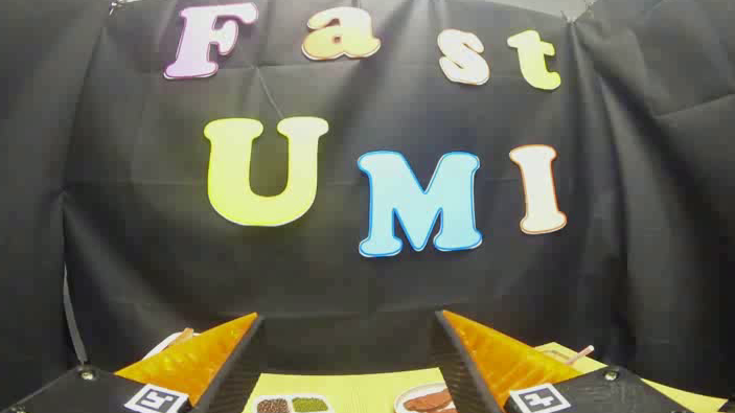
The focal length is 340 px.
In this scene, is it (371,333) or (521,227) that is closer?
(371,333)

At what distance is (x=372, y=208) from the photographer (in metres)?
0.795

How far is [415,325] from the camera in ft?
2.582

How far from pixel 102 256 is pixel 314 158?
0.628 m

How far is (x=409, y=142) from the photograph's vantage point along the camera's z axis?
83.8cm

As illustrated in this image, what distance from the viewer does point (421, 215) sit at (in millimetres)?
813

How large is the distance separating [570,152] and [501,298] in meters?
0.558

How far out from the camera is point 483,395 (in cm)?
8.7

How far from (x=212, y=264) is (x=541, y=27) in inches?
55.73

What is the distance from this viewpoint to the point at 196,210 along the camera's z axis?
73.1 centimetres

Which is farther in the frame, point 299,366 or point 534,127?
point 534,127

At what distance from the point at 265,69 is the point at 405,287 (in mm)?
736

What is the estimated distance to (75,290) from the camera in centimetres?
65.0

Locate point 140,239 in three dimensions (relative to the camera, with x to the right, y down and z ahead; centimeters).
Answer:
(-54.9, 10.4, 70.2)

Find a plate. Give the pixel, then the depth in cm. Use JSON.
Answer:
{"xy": [429, 408], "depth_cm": 47.8}

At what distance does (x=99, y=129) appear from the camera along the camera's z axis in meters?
0.711

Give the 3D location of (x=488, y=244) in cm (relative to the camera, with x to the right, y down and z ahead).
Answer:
(31.2, 11.4, 84.3)
